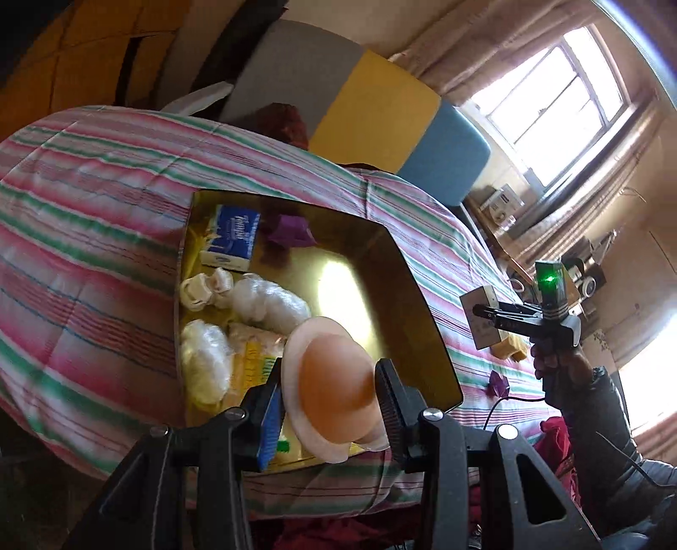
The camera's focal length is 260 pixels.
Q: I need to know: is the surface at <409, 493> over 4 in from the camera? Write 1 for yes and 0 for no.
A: 1
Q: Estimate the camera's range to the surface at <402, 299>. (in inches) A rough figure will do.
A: 14 in
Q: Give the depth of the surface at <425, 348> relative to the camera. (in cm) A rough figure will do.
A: 31 cm
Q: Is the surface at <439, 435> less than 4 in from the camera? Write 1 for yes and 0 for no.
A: 1
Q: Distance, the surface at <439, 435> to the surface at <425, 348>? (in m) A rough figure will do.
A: 0.26 m
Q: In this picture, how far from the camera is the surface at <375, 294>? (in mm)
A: 365 mm
